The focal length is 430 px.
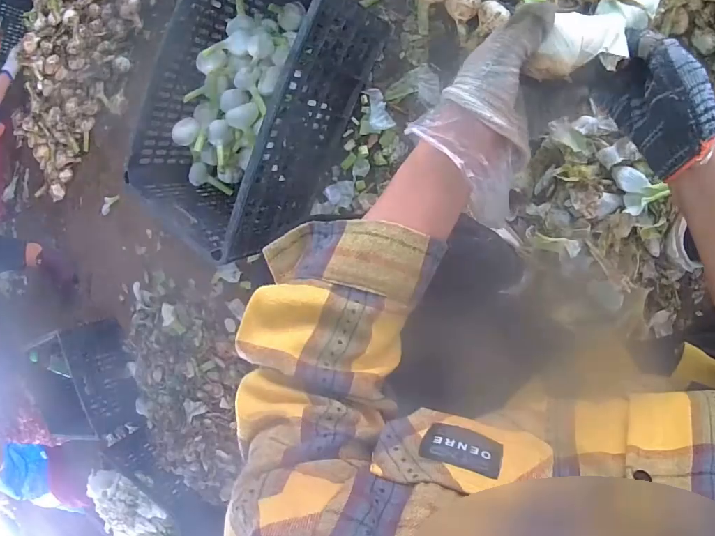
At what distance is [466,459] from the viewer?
227 mm

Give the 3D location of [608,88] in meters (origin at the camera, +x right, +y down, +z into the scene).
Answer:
(0.186, -0.135, 0.263)

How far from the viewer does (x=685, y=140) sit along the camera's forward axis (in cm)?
20.2

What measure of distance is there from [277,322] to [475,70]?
0.21 metres

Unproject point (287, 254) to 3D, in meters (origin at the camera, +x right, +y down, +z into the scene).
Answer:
(-0.054, -0.009, 0.330)

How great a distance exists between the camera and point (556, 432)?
9.31 inches

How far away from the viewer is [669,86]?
19.5 centimetres

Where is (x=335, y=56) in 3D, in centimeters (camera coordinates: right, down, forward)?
(-4.5, -31.4, 59.7)

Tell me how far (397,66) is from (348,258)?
20.11 inches

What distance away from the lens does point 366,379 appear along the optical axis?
276 mm

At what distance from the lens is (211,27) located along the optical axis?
66.3 cm

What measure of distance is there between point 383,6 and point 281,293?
0.61 meters

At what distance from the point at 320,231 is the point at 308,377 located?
10.8 centimetres

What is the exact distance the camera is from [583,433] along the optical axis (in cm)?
22.7

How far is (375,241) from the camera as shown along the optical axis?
28.3 centimetres

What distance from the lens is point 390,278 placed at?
28.4 centimetres

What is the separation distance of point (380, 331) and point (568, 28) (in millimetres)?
243
